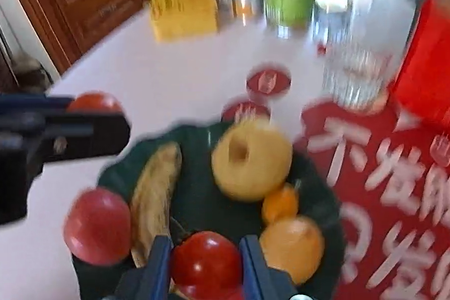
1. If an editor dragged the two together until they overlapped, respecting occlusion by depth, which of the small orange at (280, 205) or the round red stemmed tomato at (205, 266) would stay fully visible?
the round red stemmed tomato
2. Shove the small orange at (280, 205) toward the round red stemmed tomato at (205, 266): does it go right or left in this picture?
left
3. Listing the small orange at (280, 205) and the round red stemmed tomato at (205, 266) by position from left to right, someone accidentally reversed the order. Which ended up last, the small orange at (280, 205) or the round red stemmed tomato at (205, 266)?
the round red stemmed tomato
